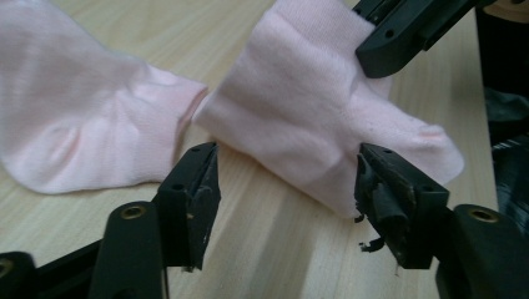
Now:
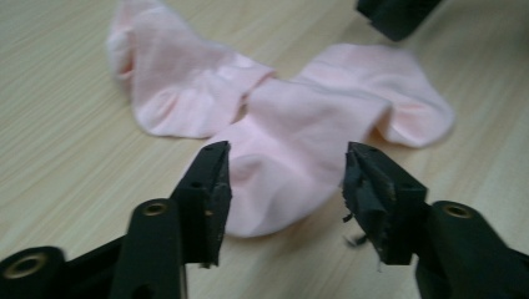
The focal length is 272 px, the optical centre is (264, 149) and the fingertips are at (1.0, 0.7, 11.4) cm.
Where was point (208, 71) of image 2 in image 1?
[123, 92]
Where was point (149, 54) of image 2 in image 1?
[22, 71]
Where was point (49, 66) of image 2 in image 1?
out of view
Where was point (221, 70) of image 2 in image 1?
[139, 90]
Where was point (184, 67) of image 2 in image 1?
[84, 89]
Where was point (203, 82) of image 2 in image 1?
[119, 108]
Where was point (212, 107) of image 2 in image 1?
[140, 141]
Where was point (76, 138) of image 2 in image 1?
out of view
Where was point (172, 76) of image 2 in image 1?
[67, 103]
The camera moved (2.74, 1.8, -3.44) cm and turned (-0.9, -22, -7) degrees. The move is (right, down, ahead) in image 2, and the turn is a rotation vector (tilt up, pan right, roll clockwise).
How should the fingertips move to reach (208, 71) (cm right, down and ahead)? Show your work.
In image 1: (123, 92)
Lens distortion: small
Without the rotation = (123, 92) rotated by (0.9, 22, 7) degrees = (245, 85)
Shift in x = 245 - 208 = 37 px
Pixels from centre = 245 - 264 = -19 px
Depth = (focal length * move right - pixels from centre * move ahead) / shift = (272 * 2.74 - (-19) * (-3.44)) / 37 = (745.28 - 65.36) / 37 = 679.92 / 37 = 18.4 cm
Right of the camera = (x - centre x) * depth / focal length = (208 - 264) * 18.4 / 272 = -3.8 cm
Down from the camera = (y - centre y) * depth / focal length = (71 - 149) * 18.4 / 272 = -5.3 cm
From the fingertips = (right, down, depth) - fingertips = (-3.8, -5.3, 18.4) - (1.0, 0.7, 11.4) = (-4.8, -6.0, 7.0) cm
Between the fingers? no
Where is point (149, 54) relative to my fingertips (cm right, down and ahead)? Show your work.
In image 1: (22, 71)
Lens distortion: small
Without the rotation = (22, 71) rotated by (0.9, 22, 7) degrees = (174, 65)
Shift in x = 174 - 149 = 25 px
Pixels from centre = 174 - 264 = -90 px
Depth = (focal length * move right - pixels from centre * move ahead) / shift = (272 * 2.74 - (-90) * (-3.44)) / 25 = (745.28 - 309.6) / 25 = 435.68 / 25 = 17.4 cm
Right of the camera: about -7.5 cm
Down from the camera: about -6.2 cm
From the fingertips = (right, down, depth) - fingertips = (-7.5, -6.2, 17.4) - (1.0, 0.7, 11.4) = (-8.5, -6.9, 6.0) cm
Between the fingers? no
